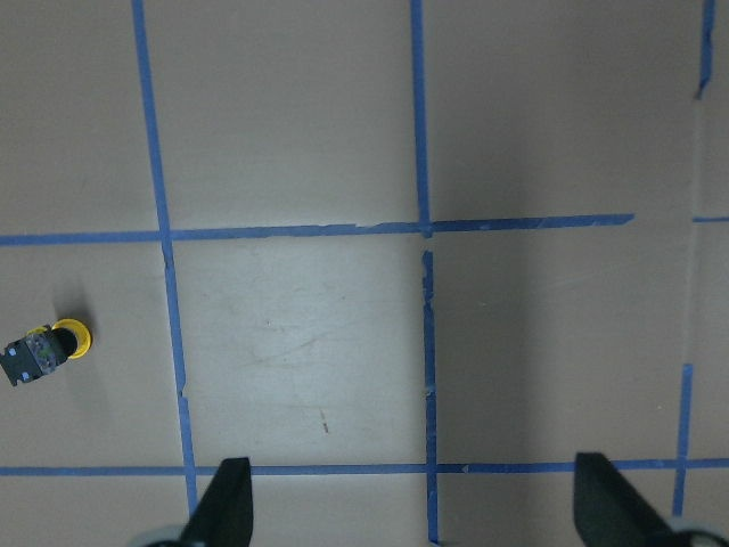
the point at [448, 241] range from camera (mm): 482
direct distance the point at [448, 241]–the point at [313, 413] (mm): 211
estimated depth of the point at [2, 143] (mm): 483
